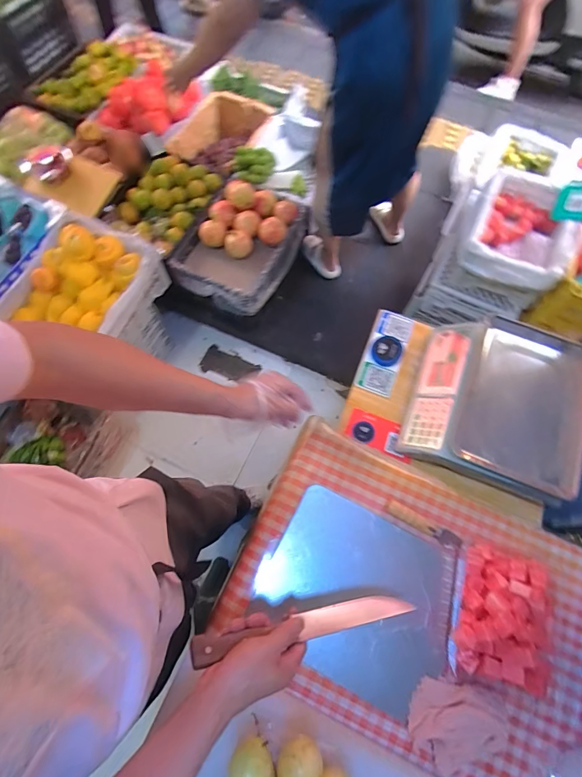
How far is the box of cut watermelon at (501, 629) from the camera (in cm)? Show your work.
Opposite edges: (492, 546), (492, 681)
Physical size ~ 19.2 cm
Size in the image = 681 - 546 = 135 px
Focal length ~ 380 px
Depth = focal length * physical size / size in the image = 380 * 19.2 / 135 = 54.0 cm
